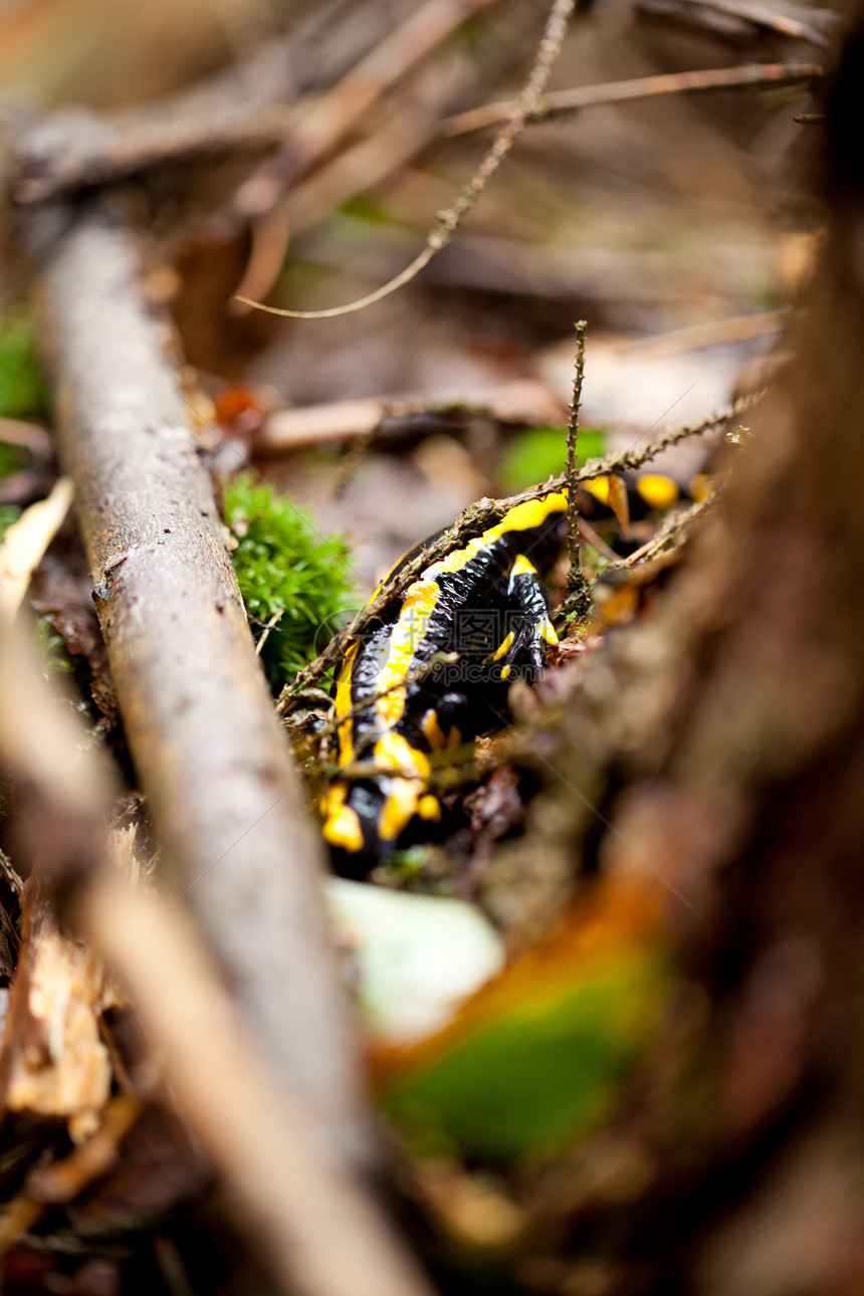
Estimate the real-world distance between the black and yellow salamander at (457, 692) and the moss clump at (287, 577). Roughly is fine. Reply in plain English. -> Close to 5 centimeters.
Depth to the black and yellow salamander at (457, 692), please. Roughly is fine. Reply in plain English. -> Estimated at 27 centimeters.
